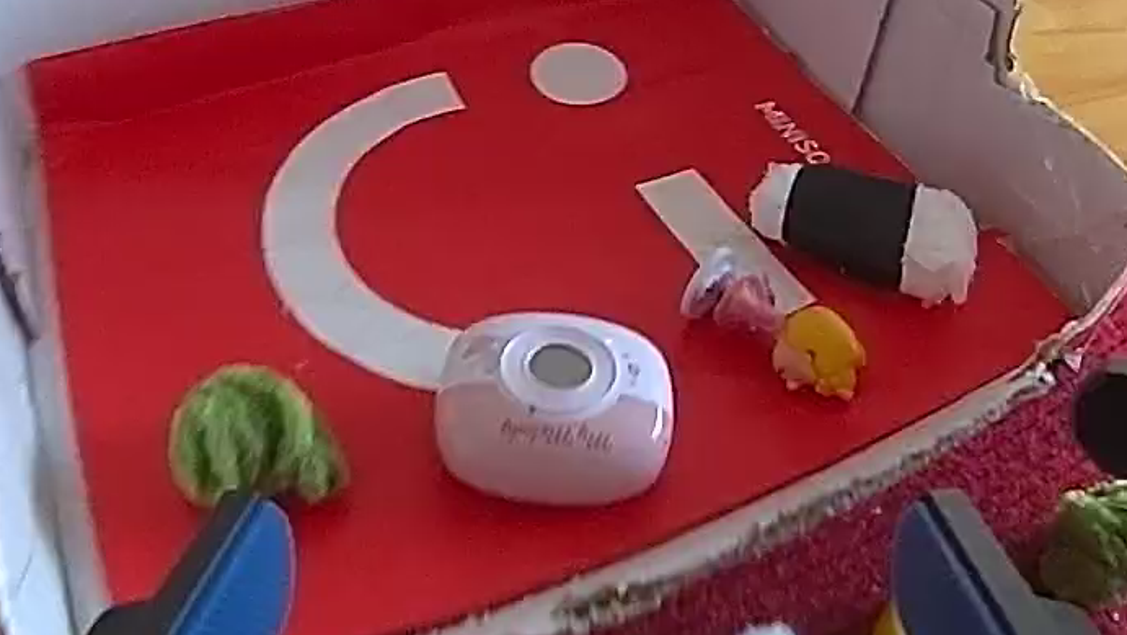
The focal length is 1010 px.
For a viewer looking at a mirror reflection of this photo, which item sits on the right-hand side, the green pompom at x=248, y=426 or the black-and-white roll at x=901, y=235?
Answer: the green pompom
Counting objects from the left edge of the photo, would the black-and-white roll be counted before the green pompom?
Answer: no
